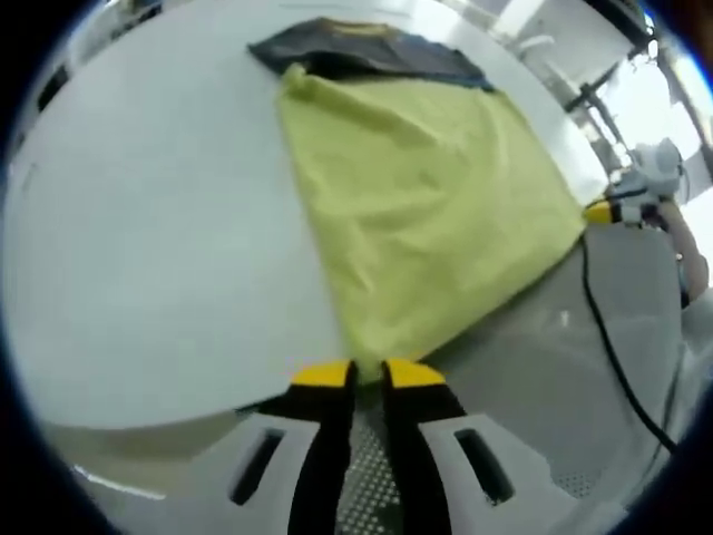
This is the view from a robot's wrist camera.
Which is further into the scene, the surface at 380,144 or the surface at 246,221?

surface at 380,144

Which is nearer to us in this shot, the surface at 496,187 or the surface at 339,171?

surface at 339,171

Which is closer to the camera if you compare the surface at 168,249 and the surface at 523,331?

surface at 168,249

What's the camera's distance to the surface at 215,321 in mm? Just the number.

111

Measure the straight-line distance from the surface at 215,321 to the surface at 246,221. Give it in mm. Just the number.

62

